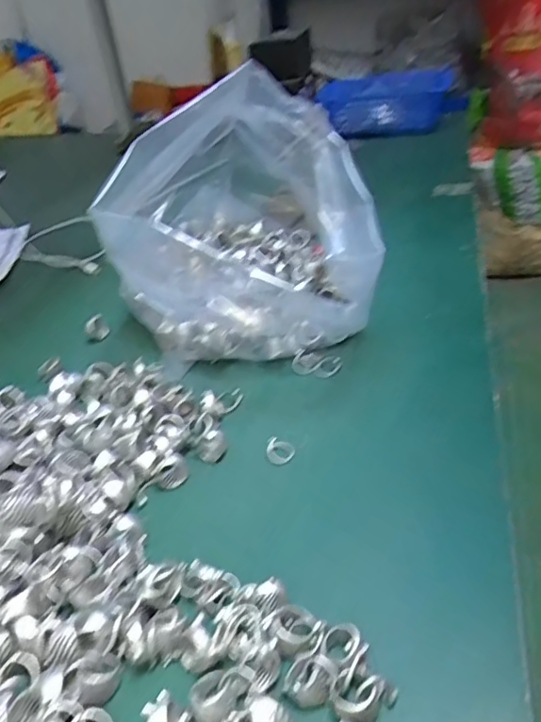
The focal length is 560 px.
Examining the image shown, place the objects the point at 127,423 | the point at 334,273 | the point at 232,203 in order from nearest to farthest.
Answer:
the point at 127,423
the point at 334,273
the point at 232,203

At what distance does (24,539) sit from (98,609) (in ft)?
0.235

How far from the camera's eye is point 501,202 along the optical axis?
2118 mm

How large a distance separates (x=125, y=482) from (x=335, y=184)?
34.6 cm

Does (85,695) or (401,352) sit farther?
(401,352)

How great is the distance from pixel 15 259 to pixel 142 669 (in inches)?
25.91

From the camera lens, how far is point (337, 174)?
1.825 ft

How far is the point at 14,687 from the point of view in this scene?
0.298m

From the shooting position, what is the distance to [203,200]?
2.407 feet

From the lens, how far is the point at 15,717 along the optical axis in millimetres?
294

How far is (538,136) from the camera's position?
2.022m

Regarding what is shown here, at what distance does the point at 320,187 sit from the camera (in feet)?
1.851

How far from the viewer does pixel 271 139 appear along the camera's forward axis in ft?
1.979

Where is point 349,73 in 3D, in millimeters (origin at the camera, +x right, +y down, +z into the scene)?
(328, -1200, 2343)

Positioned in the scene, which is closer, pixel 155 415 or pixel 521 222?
pixel 155 415

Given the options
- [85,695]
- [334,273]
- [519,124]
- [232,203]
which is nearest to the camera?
[85,695]

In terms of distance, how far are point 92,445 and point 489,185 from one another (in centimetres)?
202.7

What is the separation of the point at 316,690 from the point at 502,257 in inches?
83.23

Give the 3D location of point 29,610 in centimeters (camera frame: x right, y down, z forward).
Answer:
(-13.9, 14.4, 32.6)

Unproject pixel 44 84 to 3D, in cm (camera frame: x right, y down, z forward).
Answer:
(-88.0, -107.8, 219.2)

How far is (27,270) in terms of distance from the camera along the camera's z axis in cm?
78.9

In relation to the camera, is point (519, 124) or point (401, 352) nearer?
point (401, 352)

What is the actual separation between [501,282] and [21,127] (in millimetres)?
1939
